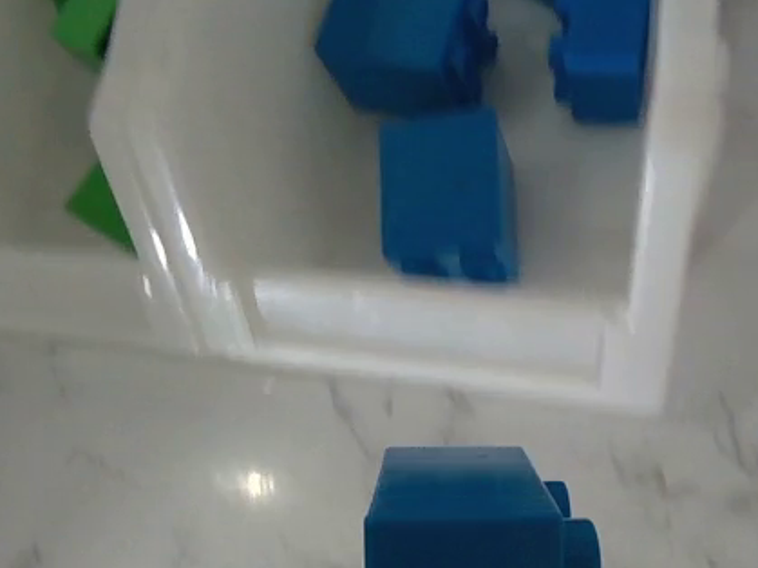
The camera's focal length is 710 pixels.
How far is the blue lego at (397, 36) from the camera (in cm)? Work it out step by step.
Real size ≈ 5.2 cm
Opposite edges: (321, 28), (497, 48)
Size in pixels = √((497 - 321)² + (48 - 28)²) = 177 px
Depth = focal length · real size / size in pixels = 710 · 5.2 / 177 = 20.9 cm
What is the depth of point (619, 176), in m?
0.211
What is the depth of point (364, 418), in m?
0.214
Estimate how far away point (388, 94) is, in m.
0.212
